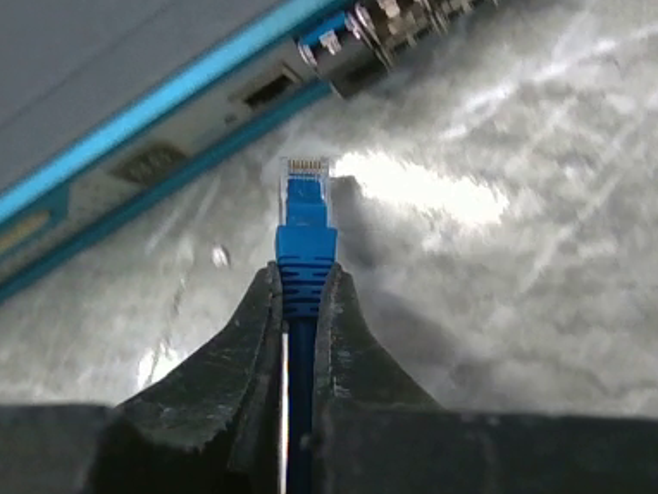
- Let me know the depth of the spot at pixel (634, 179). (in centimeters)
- 15.0 centimeters
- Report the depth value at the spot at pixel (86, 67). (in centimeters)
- 15.0 centimeters
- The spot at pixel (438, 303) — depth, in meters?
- 0.162 meters
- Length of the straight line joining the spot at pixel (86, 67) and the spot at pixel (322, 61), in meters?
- 0.054 meters
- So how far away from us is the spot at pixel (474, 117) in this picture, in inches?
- 6.4 inches
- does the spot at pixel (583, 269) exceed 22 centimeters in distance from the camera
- No
